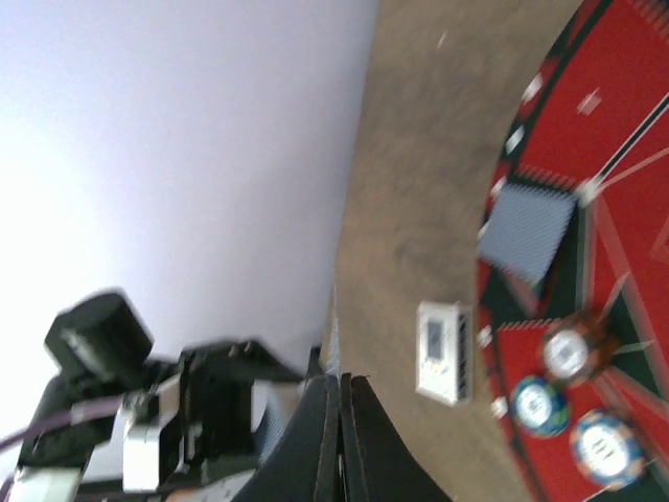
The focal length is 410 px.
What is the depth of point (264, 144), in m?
0.697
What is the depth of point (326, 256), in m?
0.797
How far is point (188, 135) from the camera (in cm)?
65.6
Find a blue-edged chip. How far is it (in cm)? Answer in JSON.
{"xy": [539, 408], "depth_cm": 29.2}
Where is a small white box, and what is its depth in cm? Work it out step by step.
Position in the image: (444, 361)
Endpoints: (444, 403), (445, 304)
Size in the image = √((445 − 444)² + (403 − 304)²) = 99 px
True size ≈ 9.4 cm
Depth = focal length × true size / size in the image = 410 × 9.4 / 99 = 38.9 cm
